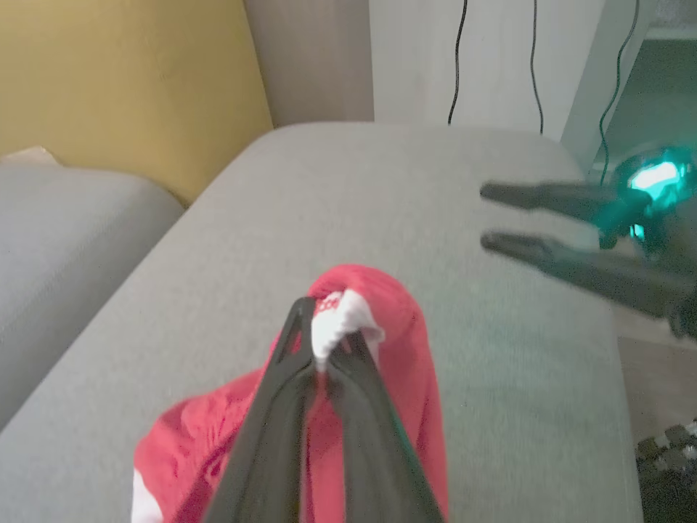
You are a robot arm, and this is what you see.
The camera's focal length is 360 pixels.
### How far away from the viewer does the spot at 263,239 sit? Give it in meters. Return JSON.
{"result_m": 0.419}

### How far apart, point to point, are the spot at 263,239 and the spot at 392,116? Give it in meters. Return JSON.
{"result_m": 0.805}

### I'd like to know how much farther the spot at 274,116 is than the spot at 98,72 from where the camera is. Give it in meters. Return JSON.
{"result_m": 0.316}

### What's the z-distance of the spot at 579,303 from the camera? Give it in meters. Return JSON.
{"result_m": 0.341}

